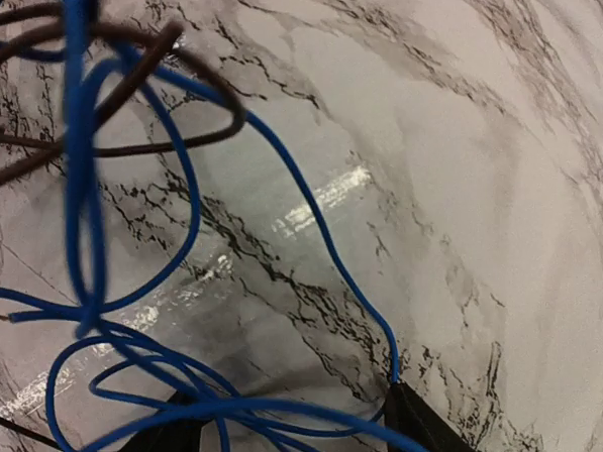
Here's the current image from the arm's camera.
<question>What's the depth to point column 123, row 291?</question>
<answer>Somewhere near 9.6 centimetres.</answer>
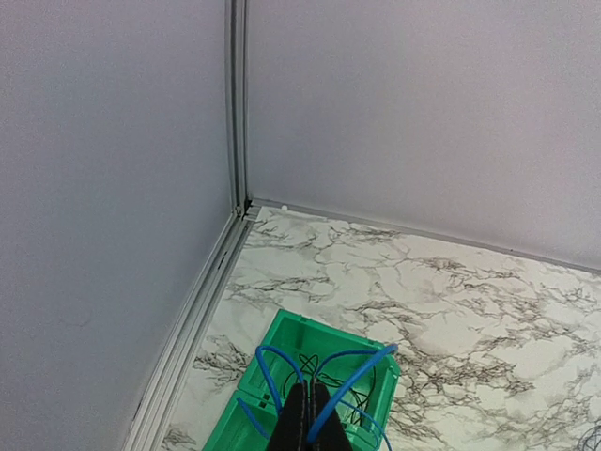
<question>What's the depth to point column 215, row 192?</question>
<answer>Somewhere near 57.4 centimetres.</answer>
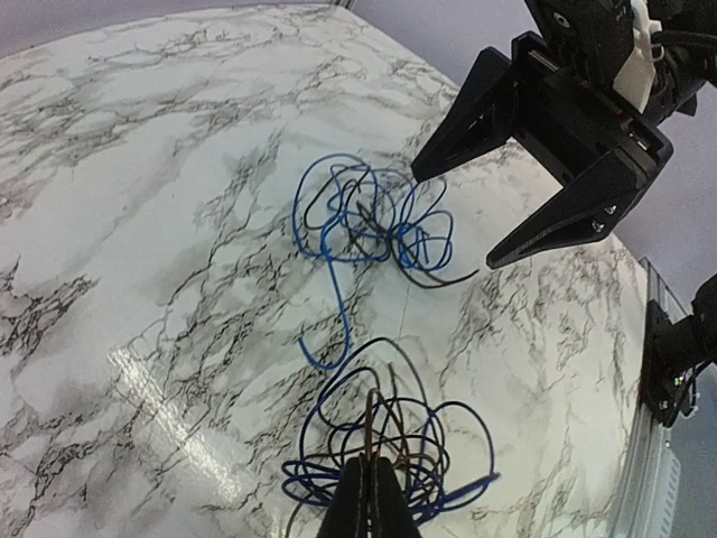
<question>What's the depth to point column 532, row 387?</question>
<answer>Somewhere near 26.3 centimetres.</answer>
